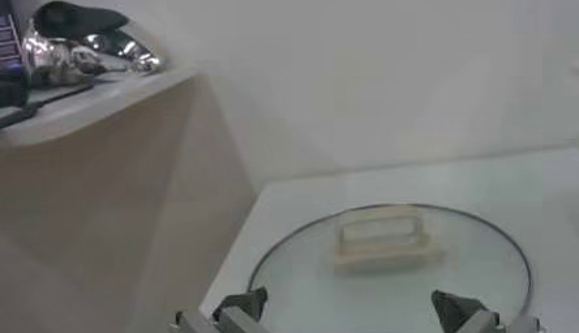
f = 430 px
- What distance separates the point at (449, 127) from the camera?
A) 64.8 centimeters
B) 39.6 centimeters
C) 106.0 centimeters
D) 173.5 centimeters
- A)
- Measure the point at (146, 247) to the point at (459, 84), straight line.
A) 62.6 centimeters
B) 132.5 centimeters
C) 29.6 centimeters
- A)
- Tell me the distance from the camera to the cover at (393, 264).
A) 43.4 centimeters
B) 90.3 centimeters
- A)
- how far away is the point at (226, 240) from the camera in this shot
A) 121.1 centimeters
B) 79.6 centimeters
- B)
- Report the depth value at the point at (146, 247).
A) 152.1 centimeters
B) 277.8 centimeters
C) 83.3 centimeters
- C)
- hey which is further back, the point at (427, 213) or the point at (279, 98)
A) the point at (427, 213)
B) the point at (279, 98)
- B)
- What's the depth to the point at (141, 72)?
A) 62.8 centimeters
B) 41.5 centimeters
- A)
